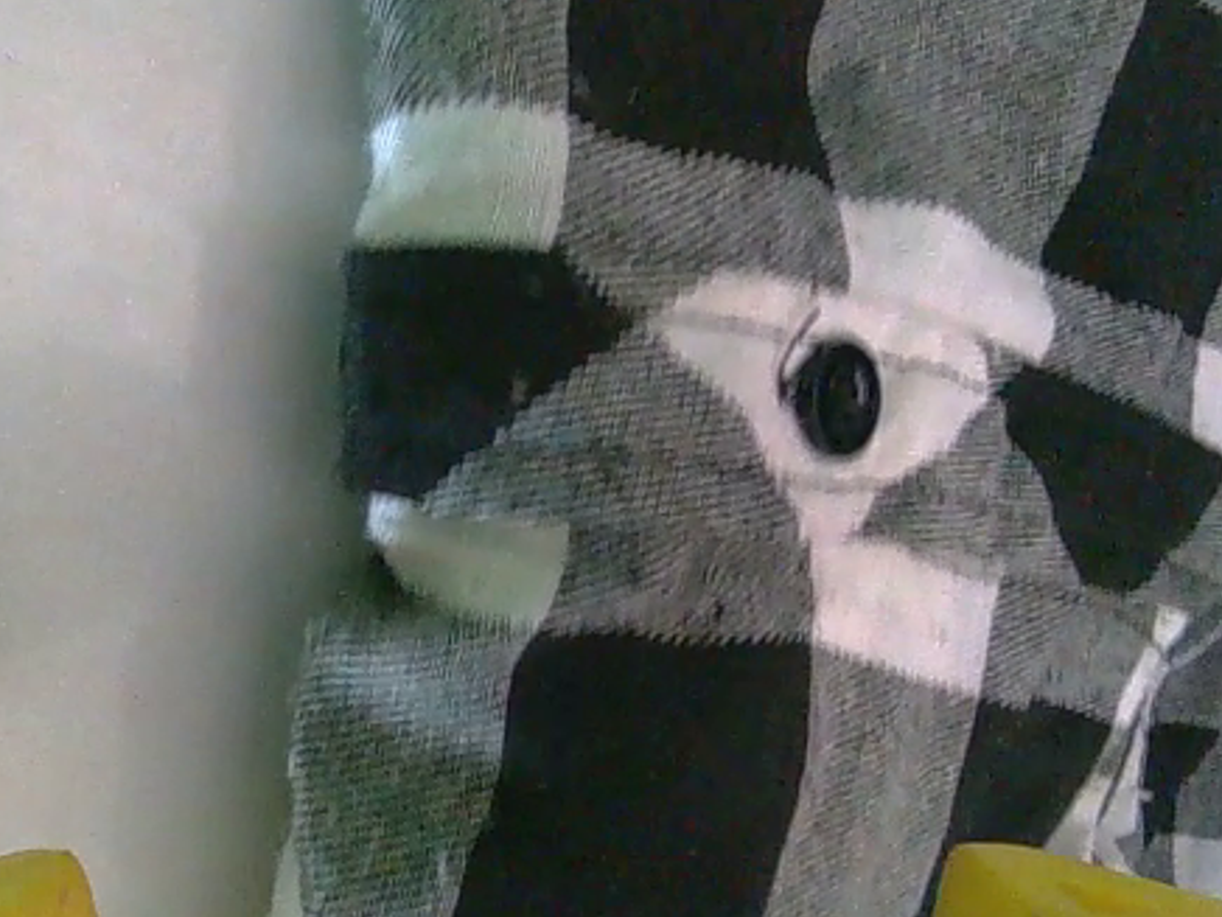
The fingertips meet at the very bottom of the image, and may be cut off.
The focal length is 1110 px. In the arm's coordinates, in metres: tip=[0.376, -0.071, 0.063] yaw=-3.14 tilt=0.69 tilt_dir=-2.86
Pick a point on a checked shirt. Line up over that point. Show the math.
Checked shirt: at (718, 525)
Going straight down, the gripper lands at: (439, 847)
Offset right in the image ≈ 0.026 m
Offset up in the image ≈ 0.028 m
Image right, in the arm's axes = (cos(yaw), sin(yaw)) = (cos(-3.14), sin(-3.14)) = (-1.000, -0.002)
Image up, in the arm's axes = (-sin(yaw), cos(yaw)) = (0.002, -1.000)
Move = offset right × image right + offset up × image up = 0.026 × (-1.000, -0.002) + 0.028 × (0.002, -1.000) = (-0.026, -0.028) m
Goal = tip + move = (0.376, -0.071) + (-0.026, -0.028) = (0.350, -0.099) m
Length of the move = √((-0.026)² + (-0.028)²) = 0.038 m
Already lined up (within 0.02 m)? 0.038 ≥ 0.02, so no
